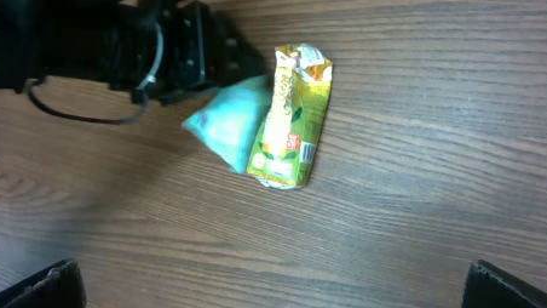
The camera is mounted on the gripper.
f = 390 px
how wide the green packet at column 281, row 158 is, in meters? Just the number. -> 0.055
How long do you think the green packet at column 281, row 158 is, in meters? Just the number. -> 0.141
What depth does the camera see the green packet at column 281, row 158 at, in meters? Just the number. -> 0.370
